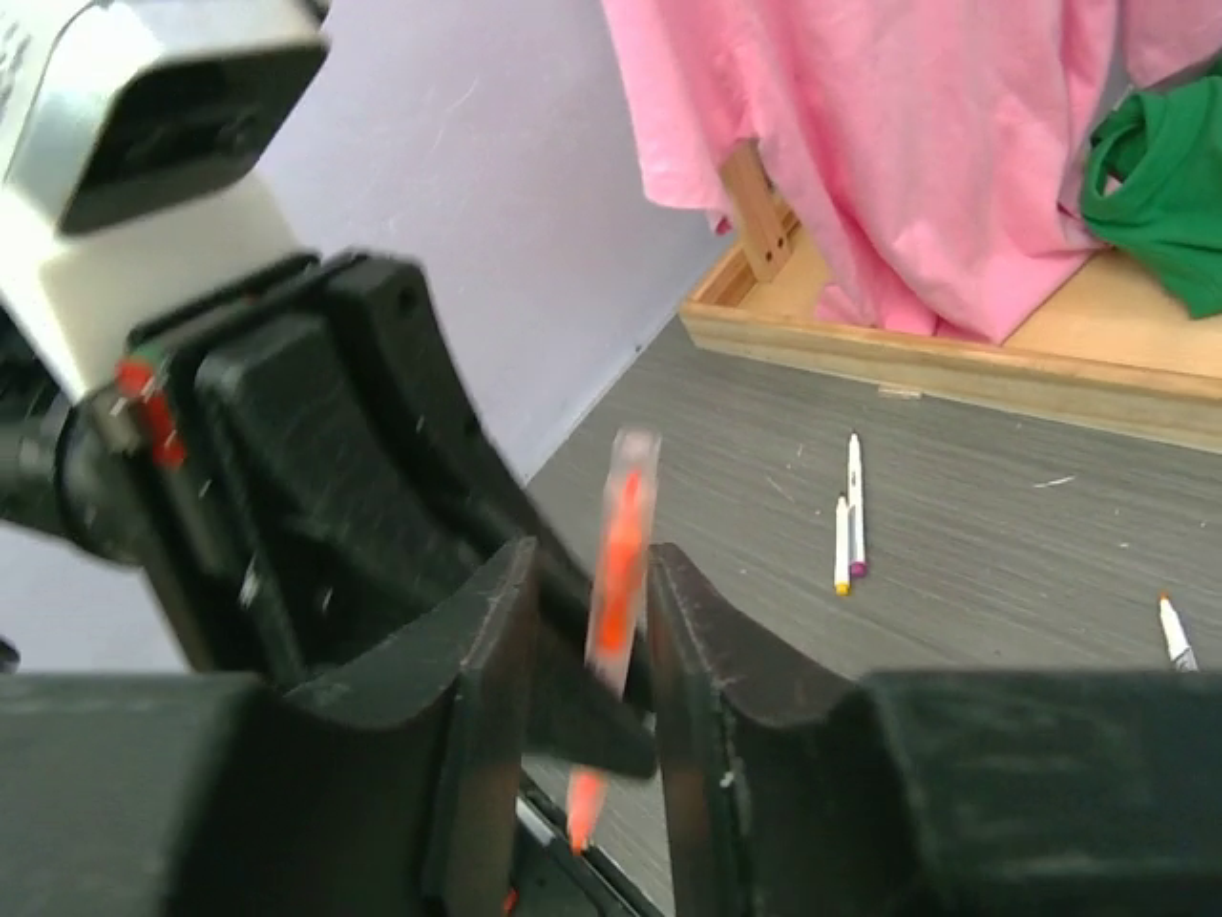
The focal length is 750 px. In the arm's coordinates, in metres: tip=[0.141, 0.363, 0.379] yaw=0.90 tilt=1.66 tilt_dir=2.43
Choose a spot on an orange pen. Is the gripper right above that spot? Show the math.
Orange pen: at (617, 600)
Where the gripper would land: (599, 568)
Offset right in the picture: about 0.002 m
Offset up in the picture: about -0.005 m
Picture right, in the arm's axes = (cos(yaw), sin(yaw)) = (cos(0.90), sin(0.90)) = (0.622, 0.783)
Picture up, in the arm's axes = (-sin(yaw), cos(yaw)) = (-0.783, 0.622)
Move = offset right * picture right + offset up * picture up = 0.002 * (0.622, 0.783) + (-0.005) * (-0.783, 0.622) = (0.005, -0.002) m
Goal = tip + move = (0.141, 0.363) + (0.005, -0.002) = (0.146, 0.361) m
Length of the move = sqrt(0.005^2 + (-0.002)^2) = 0.005 m
Lined up (within 0.02 m)? 0.005 < 0.02, so yes
